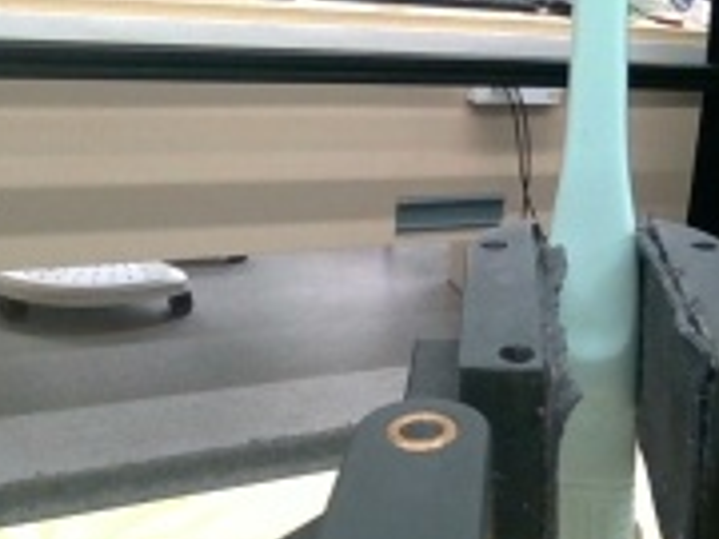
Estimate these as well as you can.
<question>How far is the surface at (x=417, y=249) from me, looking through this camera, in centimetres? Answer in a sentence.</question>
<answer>It's roughly 260cm from the lens.</answer>
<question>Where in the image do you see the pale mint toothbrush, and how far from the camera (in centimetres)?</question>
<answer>(x=597, y=169), 11cm</answer>
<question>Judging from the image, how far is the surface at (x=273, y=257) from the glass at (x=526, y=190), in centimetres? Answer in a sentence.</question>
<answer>The camera can't see the glass from here.</answer>
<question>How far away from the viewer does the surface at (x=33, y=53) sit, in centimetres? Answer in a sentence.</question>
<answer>I'd say 107cm.</answer>
